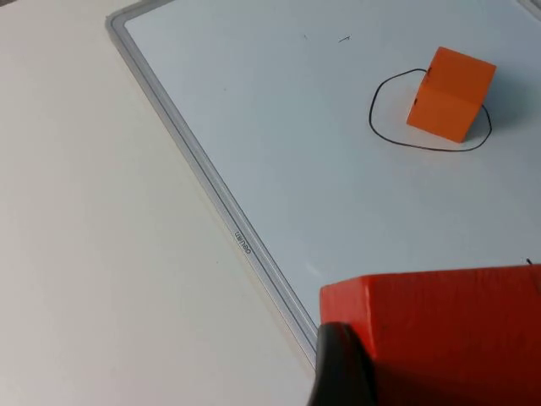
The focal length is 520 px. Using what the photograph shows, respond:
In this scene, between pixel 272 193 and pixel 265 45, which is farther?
pixel 265 45

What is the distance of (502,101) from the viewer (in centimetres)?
48.3

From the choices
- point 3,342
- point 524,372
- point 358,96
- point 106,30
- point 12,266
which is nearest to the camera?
point 524,372

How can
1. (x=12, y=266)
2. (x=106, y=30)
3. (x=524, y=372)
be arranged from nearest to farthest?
1. (x=524, y=372)
2. (x=12, y=266)
3. (x=106, y=30)

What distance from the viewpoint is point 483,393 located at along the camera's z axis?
104 millimetres

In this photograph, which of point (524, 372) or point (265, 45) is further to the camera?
point (265, 45)

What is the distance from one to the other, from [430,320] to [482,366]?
13 millimetres

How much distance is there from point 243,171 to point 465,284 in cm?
35.5

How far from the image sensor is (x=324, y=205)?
0.44 meters

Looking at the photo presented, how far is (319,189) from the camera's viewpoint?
0.44m

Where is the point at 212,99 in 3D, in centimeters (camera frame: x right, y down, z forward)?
(-5.8, -10.7, 49.1)

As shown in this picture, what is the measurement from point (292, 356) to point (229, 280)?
77mm

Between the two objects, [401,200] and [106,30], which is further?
[106,30]

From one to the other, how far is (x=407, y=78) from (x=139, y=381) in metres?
0.36

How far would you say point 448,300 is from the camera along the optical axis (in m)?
0.11

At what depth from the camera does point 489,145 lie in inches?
18.13

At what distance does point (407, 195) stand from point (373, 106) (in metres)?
0.10

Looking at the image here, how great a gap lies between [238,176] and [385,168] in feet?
0.42

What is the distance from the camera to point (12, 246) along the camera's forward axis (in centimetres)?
43.0

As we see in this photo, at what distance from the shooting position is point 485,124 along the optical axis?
1.544 ft

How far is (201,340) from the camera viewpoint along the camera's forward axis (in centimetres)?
39.1

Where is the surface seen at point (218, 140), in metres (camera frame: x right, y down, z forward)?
(-0.050, -0.065, 0.470)

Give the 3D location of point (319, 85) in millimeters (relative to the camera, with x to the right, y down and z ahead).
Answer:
(43, -122, 495)
